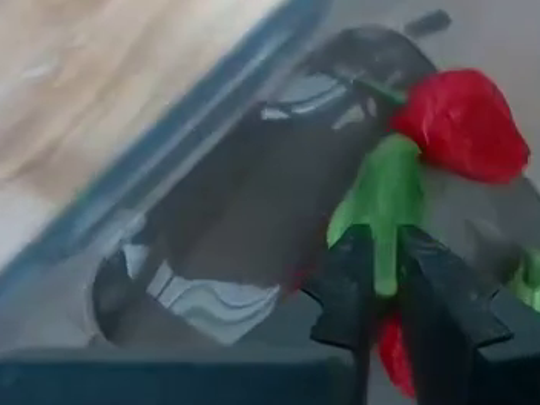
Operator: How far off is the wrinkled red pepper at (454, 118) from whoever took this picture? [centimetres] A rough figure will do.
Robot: The camera is 13 cm from the wrinkled red pepper at (454, 118).
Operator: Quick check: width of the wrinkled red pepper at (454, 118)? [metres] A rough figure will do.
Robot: About 0.03 m.
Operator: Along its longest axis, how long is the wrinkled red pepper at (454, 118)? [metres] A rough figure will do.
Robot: 0.04 m.
